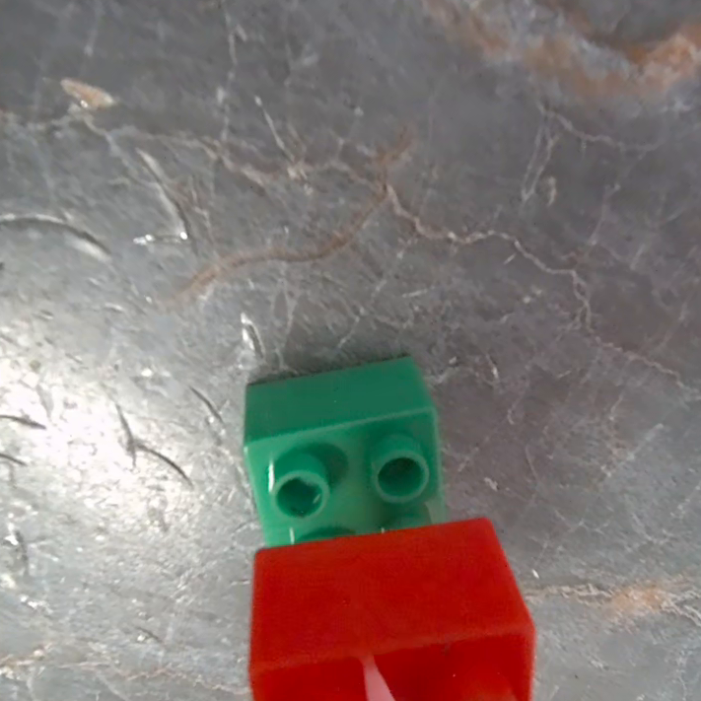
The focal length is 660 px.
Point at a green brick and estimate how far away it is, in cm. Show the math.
Pixel: (336, 417)
Edge pixels: (245, 466), (438, 436)
Span in the image = sqrt((438 - 245)^2 + (466 - 436)^2) = 195 px
Physical span ≈ 3.2 cm
Distance from the camera = focal length * physical span / span in the image = 660 * 3.2 / 195 = 10.8 cm
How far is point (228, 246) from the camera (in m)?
0.108
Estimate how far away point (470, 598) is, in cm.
7.7
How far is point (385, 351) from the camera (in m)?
0.122
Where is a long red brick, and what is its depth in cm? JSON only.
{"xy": [387, 621], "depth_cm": 7.5}
